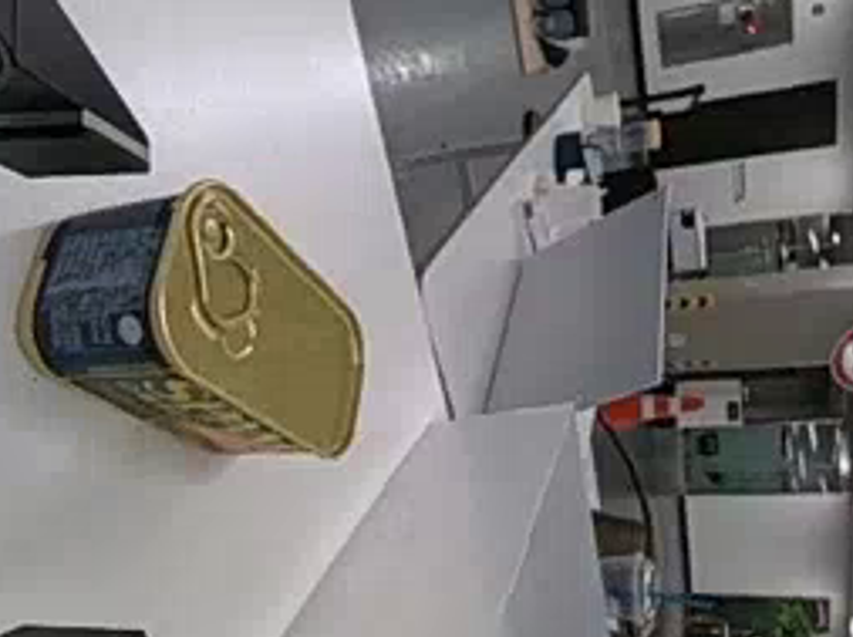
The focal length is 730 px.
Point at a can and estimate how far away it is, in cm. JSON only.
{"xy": [180, 318], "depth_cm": 18.1}
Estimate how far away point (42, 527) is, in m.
0.196
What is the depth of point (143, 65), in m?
0.239
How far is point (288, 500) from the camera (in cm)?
30.5
